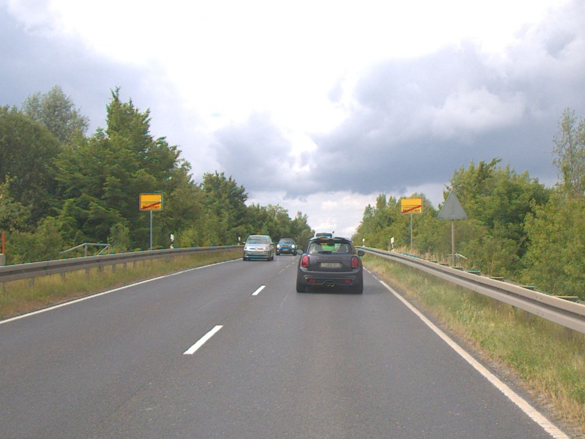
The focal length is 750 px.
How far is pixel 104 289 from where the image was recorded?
1958cm

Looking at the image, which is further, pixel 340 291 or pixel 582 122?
pixel 582 122

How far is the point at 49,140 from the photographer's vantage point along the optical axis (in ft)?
145

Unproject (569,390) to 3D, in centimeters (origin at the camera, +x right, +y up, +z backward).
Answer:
(258, -152, -684)

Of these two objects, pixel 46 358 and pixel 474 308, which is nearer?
pixel 46 358

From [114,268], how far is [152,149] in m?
18.8

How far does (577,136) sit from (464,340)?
26760 millimetres

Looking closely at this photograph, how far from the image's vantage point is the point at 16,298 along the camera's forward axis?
15509 millimetres

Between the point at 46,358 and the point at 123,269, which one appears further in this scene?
the point at 123,269

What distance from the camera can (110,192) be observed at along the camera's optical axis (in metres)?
37.6

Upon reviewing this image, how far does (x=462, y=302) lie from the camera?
47.6ft

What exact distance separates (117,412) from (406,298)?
12.2 meters

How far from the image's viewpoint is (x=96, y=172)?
38.4 metres

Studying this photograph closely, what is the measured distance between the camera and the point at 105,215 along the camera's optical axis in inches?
1476

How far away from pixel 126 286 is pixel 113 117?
25887 millimetres

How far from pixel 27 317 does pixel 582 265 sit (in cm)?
976

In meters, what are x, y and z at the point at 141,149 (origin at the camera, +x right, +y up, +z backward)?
(-7.86, 3.51, -40.25)

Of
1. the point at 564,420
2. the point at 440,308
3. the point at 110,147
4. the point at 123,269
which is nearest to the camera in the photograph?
the point at 564,420

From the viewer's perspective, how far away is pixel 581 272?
13.2 m

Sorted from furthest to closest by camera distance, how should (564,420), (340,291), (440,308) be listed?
1. (340,291)
2. (440,308)
3. (564,420)

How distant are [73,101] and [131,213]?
19.4 metres

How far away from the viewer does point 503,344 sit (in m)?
9.67

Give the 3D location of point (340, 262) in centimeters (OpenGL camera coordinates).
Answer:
(122, -104, -1891)
